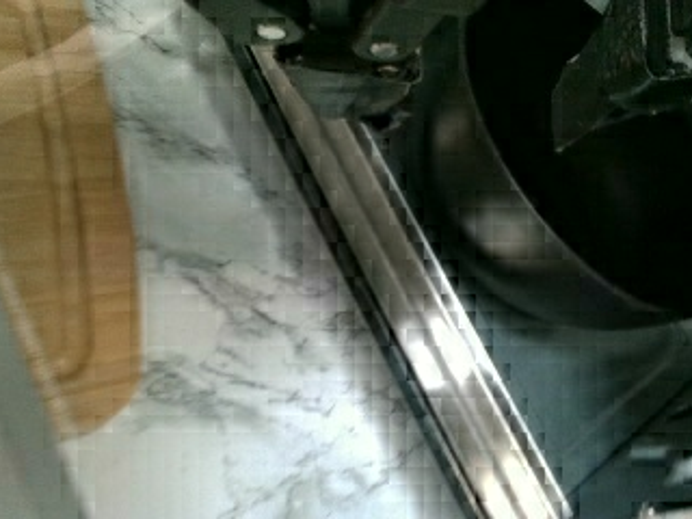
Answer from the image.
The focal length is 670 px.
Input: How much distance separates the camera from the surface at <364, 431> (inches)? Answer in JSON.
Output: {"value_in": 10.7}
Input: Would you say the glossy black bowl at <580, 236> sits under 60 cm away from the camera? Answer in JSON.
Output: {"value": true}
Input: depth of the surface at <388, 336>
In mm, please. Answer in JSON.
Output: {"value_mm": 250}
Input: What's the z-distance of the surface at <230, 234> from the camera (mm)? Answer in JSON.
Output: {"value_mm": 273}
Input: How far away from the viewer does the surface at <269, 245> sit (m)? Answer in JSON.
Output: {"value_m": 0.281}
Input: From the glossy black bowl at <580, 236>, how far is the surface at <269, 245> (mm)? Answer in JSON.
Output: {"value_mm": 157}
